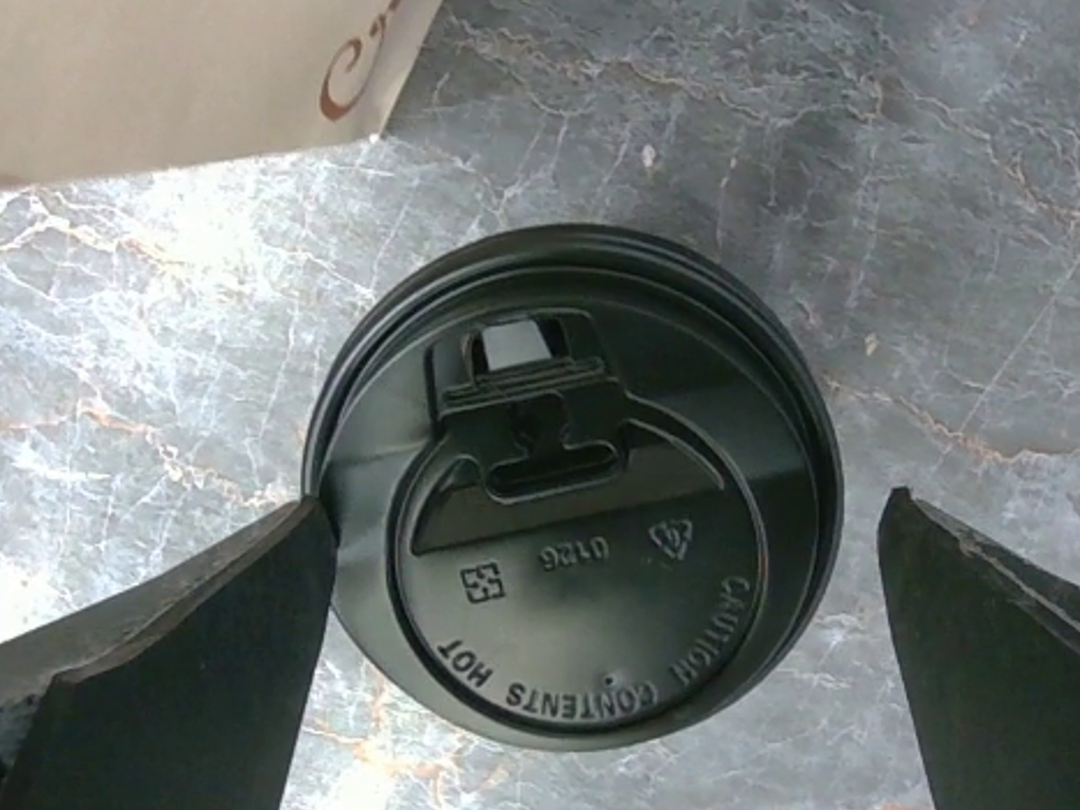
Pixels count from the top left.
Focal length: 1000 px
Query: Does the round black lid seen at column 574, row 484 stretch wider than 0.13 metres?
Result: no
